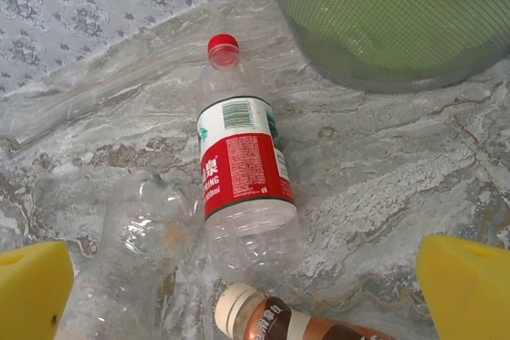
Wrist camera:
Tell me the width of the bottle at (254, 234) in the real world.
That'd be about 6.0 cm.
